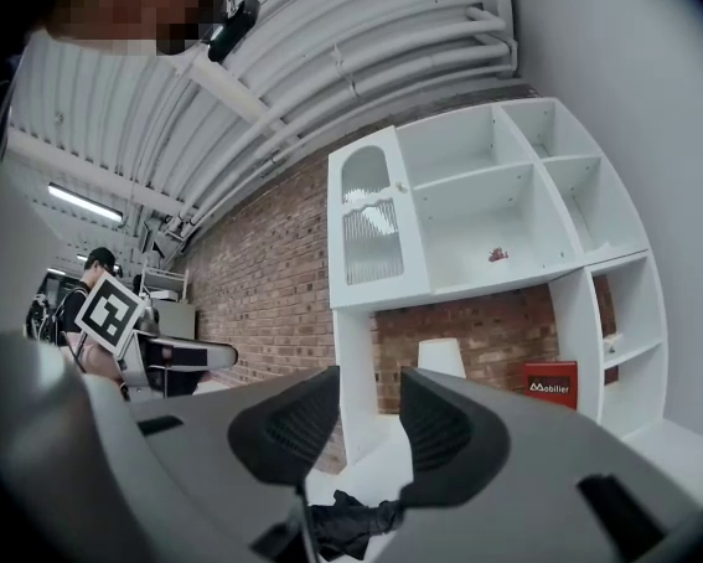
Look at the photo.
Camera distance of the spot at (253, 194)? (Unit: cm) 174.6 cm.
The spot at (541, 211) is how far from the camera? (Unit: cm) 38.4 cm.
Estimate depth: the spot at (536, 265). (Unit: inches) 18.9 in.
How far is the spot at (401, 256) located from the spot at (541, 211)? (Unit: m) 0.474 m.
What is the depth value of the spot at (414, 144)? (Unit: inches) 25.5 in.
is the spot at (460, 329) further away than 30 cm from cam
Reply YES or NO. YES.
